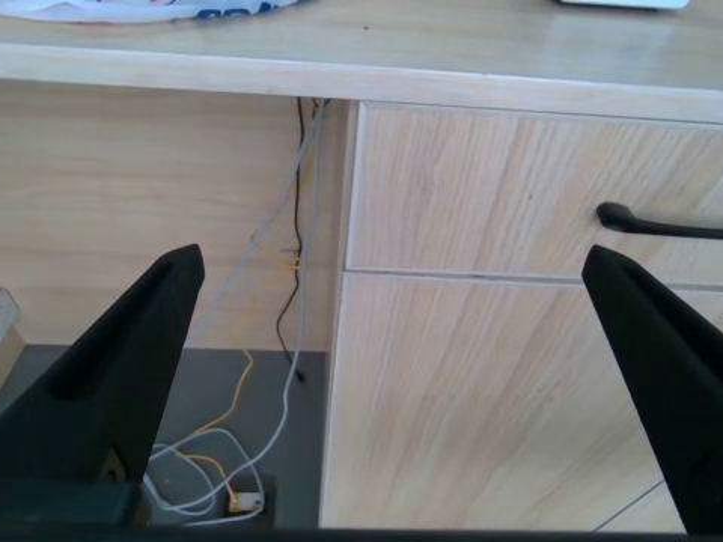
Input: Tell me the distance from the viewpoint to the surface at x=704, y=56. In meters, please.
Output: 0.302 m.
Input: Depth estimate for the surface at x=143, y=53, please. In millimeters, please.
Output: 240 mm.
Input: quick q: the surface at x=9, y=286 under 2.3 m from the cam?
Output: Yes.
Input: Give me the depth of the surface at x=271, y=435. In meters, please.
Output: 1.108 m.
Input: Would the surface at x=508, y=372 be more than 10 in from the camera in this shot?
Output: Yes.
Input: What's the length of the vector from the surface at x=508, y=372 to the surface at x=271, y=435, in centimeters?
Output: 79.2 cm.
